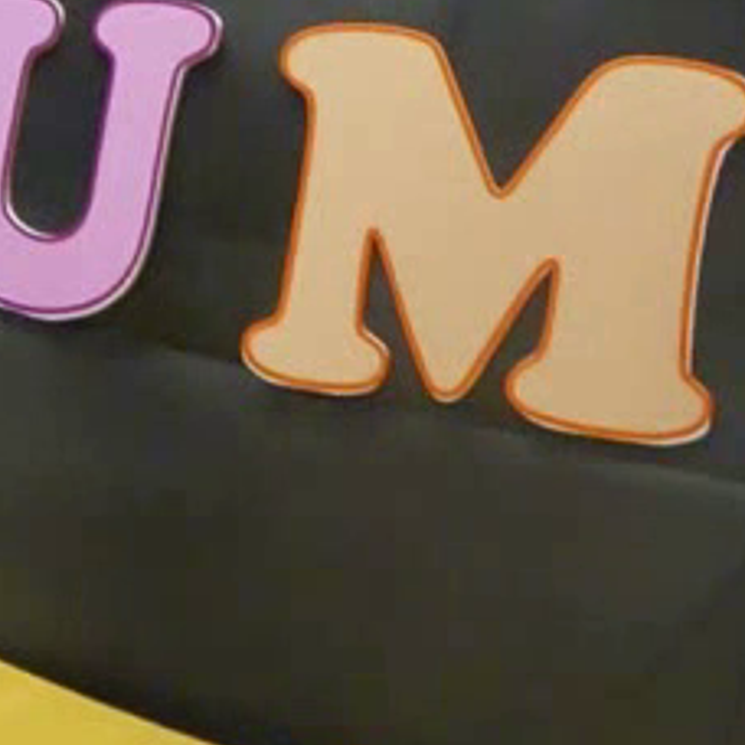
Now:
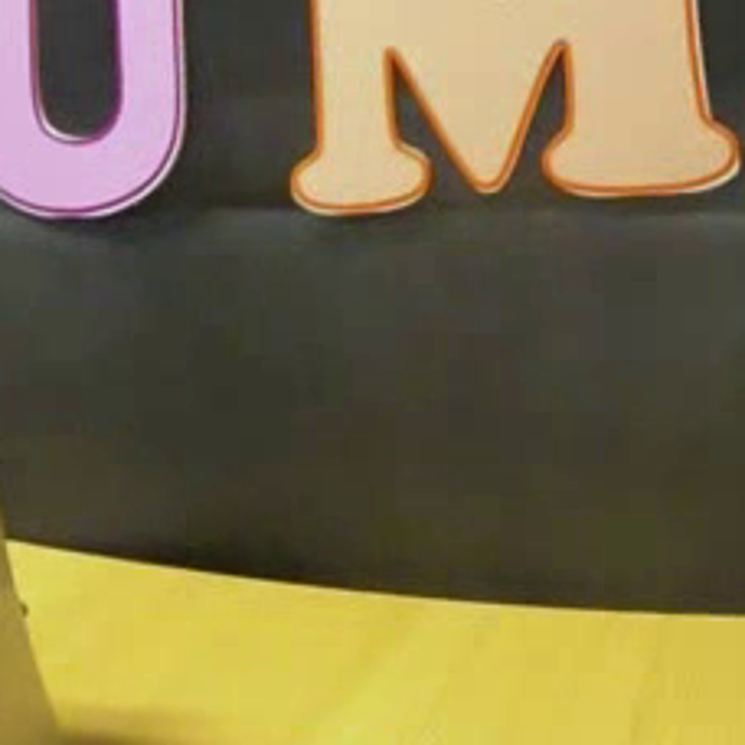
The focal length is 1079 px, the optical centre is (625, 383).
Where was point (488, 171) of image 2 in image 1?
[448, 379]
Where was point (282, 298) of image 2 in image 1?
[212, 453]
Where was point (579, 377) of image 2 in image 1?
[493, 605]
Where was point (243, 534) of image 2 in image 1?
[119, 680]
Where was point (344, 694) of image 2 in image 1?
out of view
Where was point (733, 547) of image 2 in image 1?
out of view
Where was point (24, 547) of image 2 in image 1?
out of view
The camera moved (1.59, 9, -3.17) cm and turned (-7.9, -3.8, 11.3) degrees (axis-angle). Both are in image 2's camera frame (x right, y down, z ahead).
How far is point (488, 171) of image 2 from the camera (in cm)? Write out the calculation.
Match in image 1: (448, 379)
Lens distortion: too large to triangulate
Depth ~ 76.7 cm
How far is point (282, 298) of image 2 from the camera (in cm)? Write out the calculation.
Match in image 1: (212, 453)
Lens distortion: too large to triangulate
Depth ~ 81.5 cm
